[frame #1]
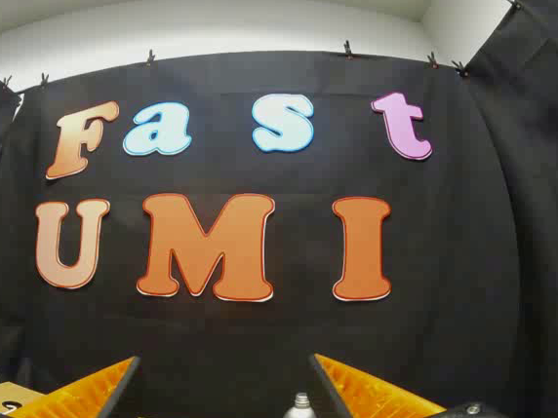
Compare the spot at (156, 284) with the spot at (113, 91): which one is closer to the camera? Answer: Looking at the spot at (156, 284) and the spot at (113, 91), the camera sits closer to the spot at (156, 284).
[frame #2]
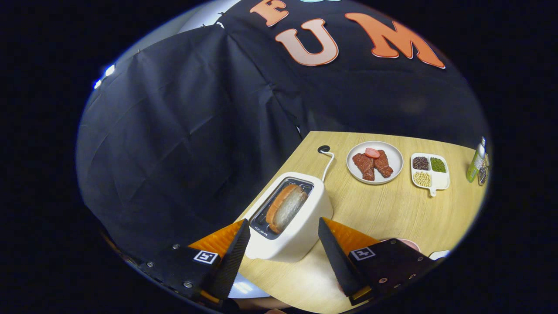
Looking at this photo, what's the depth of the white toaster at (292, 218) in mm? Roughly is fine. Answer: In camera coordinates, the white toaster at (292, 218) has a depth of 236 millimetres.
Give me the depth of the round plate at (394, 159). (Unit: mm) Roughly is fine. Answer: Relative to the camera, the round plate at (394, 159) sits at a depth of 386 millimetres.
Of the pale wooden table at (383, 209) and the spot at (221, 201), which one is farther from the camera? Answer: Looking at the spot at (221, 201) and the pale wooden table at (383, 209), the one further back is the spot at (221, 201).
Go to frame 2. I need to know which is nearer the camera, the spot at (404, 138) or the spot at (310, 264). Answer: In the comparison between the spot at (404, 138) and the spot at (310, 264), the closer to the camera is the spot at (310, 264).
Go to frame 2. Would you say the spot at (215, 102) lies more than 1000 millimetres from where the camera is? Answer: no
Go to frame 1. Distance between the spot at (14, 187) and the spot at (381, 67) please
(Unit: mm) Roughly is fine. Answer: The straight-line distance between the spot at (14, 187) and the spot at (381, 67) is 1572 millimetres.
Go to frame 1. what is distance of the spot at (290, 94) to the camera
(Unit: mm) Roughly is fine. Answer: The spot at (290, 94) lies at roughly 1060 millimetres from the camera.
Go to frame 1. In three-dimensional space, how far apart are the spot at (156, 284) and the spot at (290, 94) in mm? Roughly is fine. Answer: Measured in 3D, the distance from the spot at (156, 284) to the spot at (290, 94) is 837 millimetres.
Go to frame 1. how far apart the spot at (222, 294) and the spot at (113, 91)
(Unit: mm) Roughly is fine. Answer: The 3D distance between the spot at (222, 294) and the spot at (113, 91) comes to 1011 millimetres.
